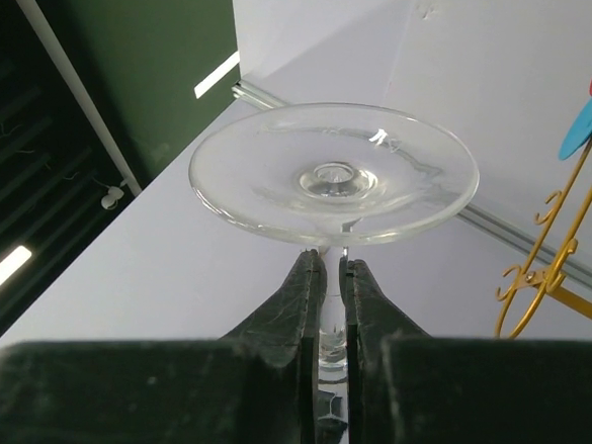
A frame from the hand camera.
What's the camera depth reading for pixel <256, 62> in inches? Answer in JSON. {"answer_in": 36.6}
Would you say pixel <124, 332> lies more than 10 inches from where the camera is? Answer in JSON. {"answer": true}
Find out if pixel <149, 76> is farther than 97 inches from the camera
Answer in JSON. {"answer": false}
How far from pixel <124, 332> is pixel <525, 197> in inches? Answer in JSON. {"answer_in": 29.4}
Which is farther out, pixel <156, 157> or pixel <518, 165>? Answer in JSON. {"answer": "pixel <156, 157>"}
Let me know the depth of pixel <525, 197>. Report lengths in inches. Answer in JSON. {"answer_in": 30.1}
What's the camera's distance to pixel <337, 91> in inches? Answer in JSON. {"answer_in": 33.4}
